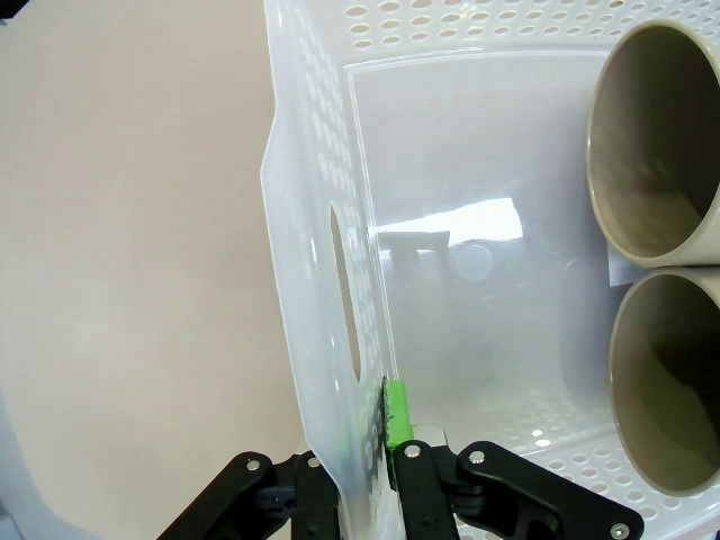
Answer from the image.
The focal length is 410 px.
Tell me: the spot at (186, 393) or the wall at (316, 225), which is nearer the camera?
the wall at (316, 225)
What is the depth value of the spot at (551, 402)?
around 18.4 centimeters
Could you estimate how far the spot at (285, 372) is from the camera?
around 22.3 centimeters
